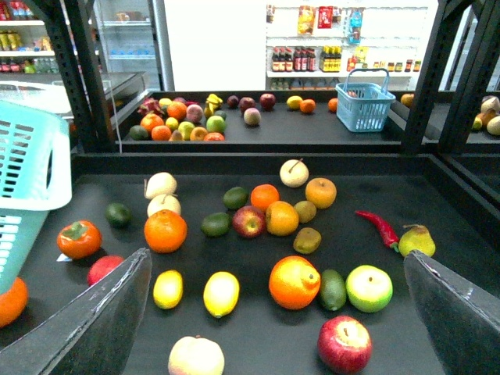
Prompt: The red apple seen at (344, 344) sits on which side of the fingers, left or right?
a. right b. left
Response: a

Prompt: How much more must the gripper move forward for its fingers to be level with the red apple seen at (344, 344)?
a. 213 millimeters b. 361 millimeters
Response: a

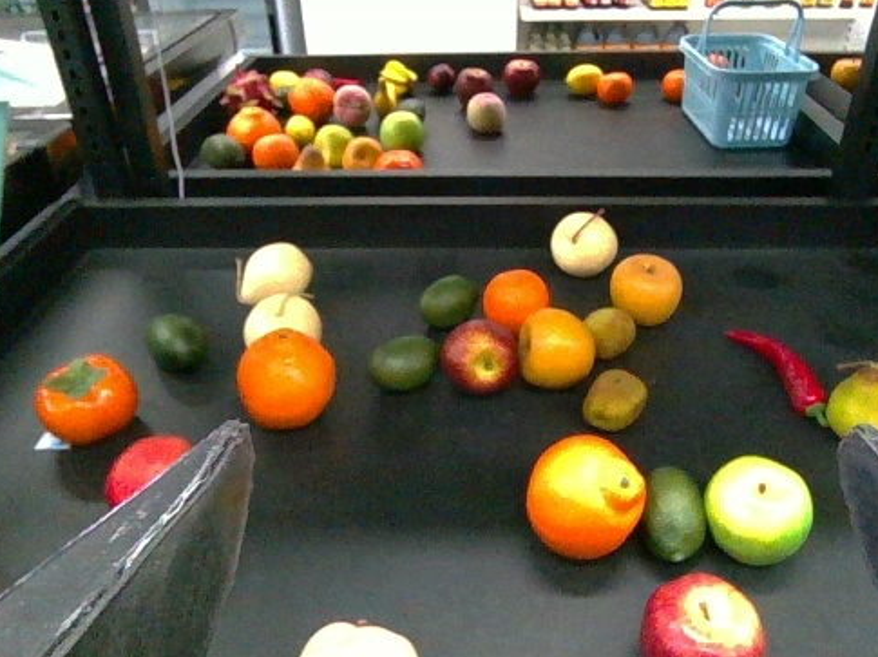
Prompt: The red apple seen at (701, 639) sits on which side of the fingers, left or right?
a. right b. left
Response: a

Prompt: How much more must the gripper move forward for its fingers to be level with the red apple seen at (701, 639)?
a. 213 millimeters b. 377 millimeters
Response: a

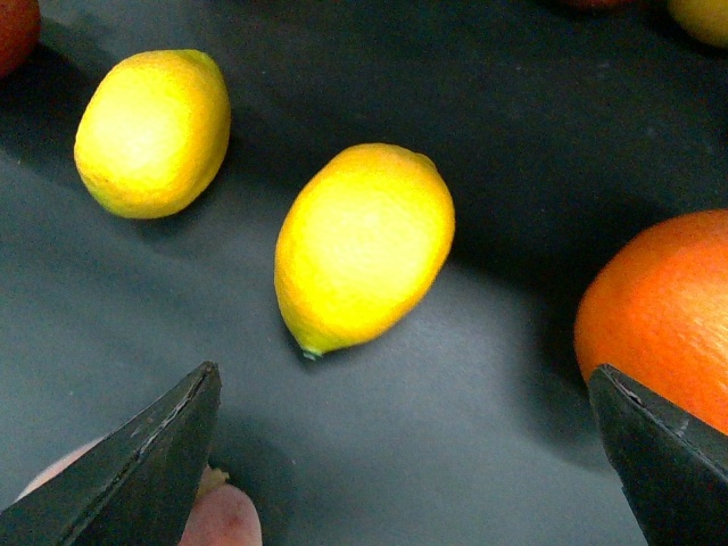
Prompt: The orange seen at (660, 320) sits on which side of the fingers, left or right?
a. left b. right
Response: b

Prompt: How much more must the gripper move forward for its fingers to be level with the lemon seen at (364, 243)?
a. 123 millimeters b. 61 millimeters
Response: b

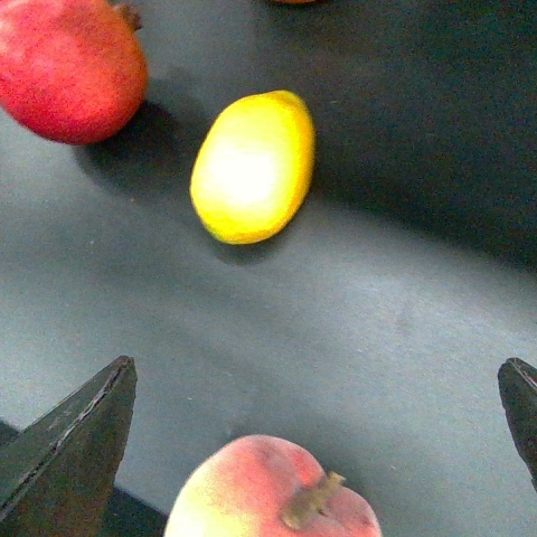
Prompt: The pomegranate seen at (59, 67) sits on which side of the fingers, left or right?
a. right b. left
Response: b

Prompt: How much more must the gripper move forward for its fingers to be level with the lemon seen at (252, 168)?
a. 595 millimeters b. 123 millimeters c. 352 millimeters d. 208 millimeters
Response: b

